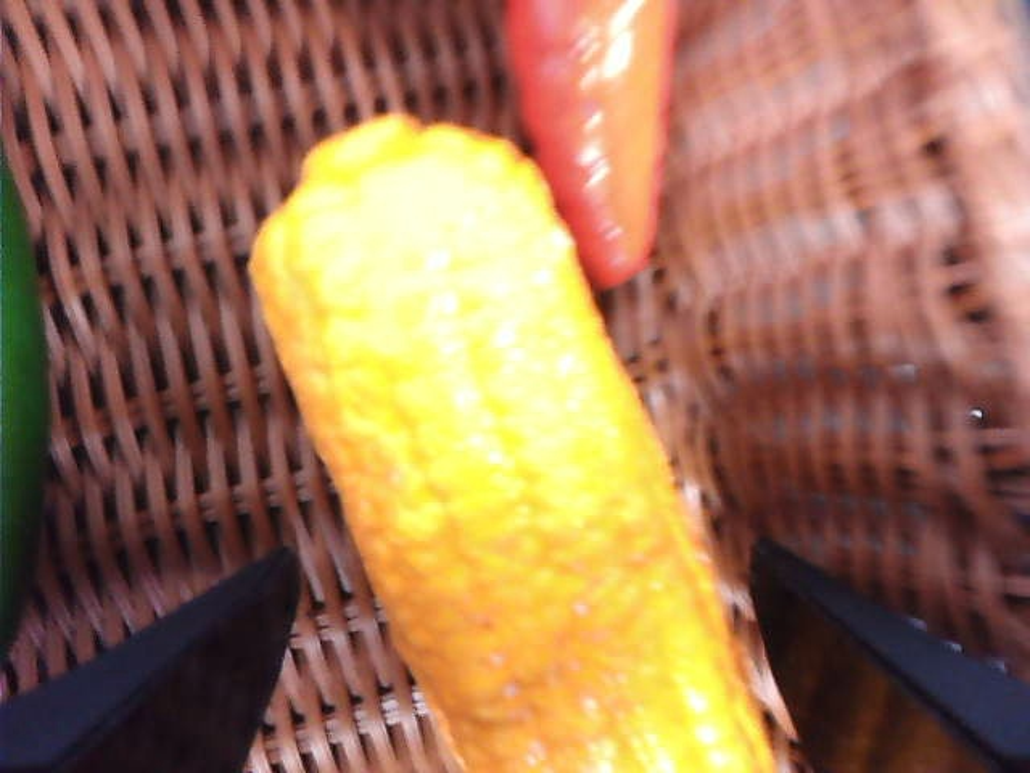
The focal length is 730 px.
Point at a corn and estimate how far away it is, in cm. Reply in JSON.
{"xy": [498, 485], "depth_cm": 9.1}
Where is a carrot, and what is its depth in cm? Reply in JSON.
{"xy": [597, 113], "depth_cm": 11.4}
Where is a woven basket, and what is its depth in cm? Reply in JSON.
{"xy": [803, 324], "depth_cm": 11.6}
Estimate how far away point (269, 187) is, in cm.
13.6
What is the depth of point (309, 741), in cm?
14.0
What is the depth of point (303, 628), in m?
0.139
